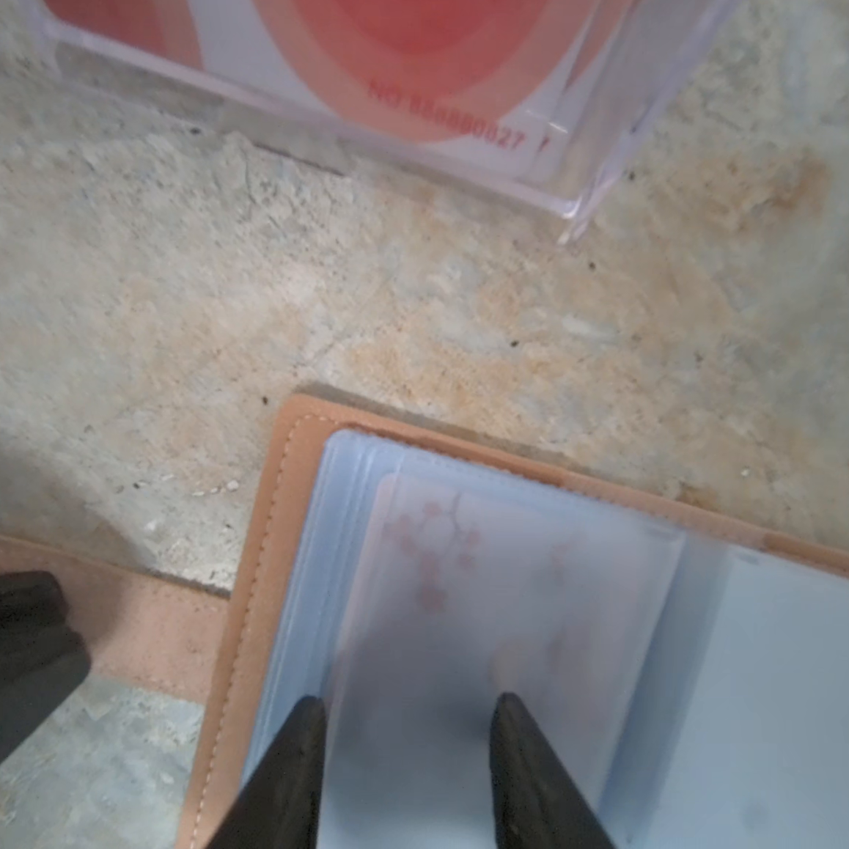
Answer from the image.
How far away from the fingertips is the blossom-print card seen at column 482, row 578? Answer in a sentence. From the end effector fingertips to the blossom-print card seen at column 482, row 578 it is 1.2 in.
